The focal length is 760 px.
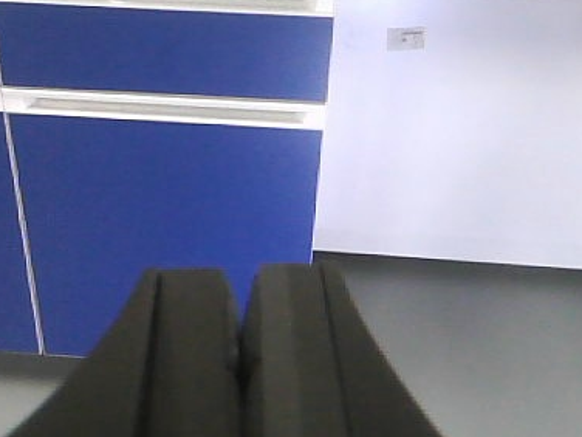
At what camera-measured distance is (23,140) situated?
93.6cm

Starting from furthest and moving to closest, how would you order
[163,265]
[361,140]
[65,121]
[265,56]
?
[361,140] → [163,265] → [65,121] → [265,56]

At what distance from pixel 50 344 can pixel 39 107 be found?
1.352 ft

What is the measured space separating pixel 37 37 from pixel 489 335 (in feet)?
2.831

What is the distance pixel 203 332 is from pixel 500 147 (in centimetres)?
126.6

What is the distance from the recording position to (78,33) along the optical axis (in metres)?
0.846

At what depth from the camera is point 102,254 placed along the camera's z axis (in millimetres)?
1047

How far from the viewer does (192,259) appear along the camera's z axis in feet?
3.437

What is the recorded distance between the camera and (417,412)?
0.083 m

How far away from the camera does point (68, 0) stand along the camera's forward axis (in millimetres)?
822

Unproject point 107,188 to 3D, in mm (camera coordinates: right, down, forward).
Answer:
(-236, -38, 978)

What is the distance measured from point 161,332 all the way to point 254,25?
0.771 meters

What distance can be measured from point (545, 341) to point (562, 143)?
1.061 feet

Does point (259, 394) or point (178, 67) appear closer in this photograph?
point (259, 394)

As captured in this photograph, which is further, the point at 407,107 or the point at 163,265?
the point at 407,107

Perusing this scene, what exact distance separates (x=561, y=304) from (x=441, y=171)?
0.999 ft

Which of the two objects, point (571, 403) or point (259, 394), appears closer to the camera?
point (259, 394)

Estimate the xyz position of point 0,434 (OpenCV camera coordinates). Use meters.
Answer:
(-0.427, 0.316, 1.151)

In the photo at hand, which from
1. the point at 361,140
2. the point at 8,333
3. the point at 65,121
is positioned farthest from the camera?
the point at 361,140

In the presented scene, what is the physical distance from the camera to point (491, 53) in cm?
119.9

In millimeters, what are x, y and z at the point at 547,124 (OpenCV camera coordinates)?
(416, -154, 1275)

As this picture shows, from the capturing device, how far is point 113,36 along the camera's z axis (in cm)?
84.8

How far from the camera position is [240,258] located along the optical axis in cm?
104.4
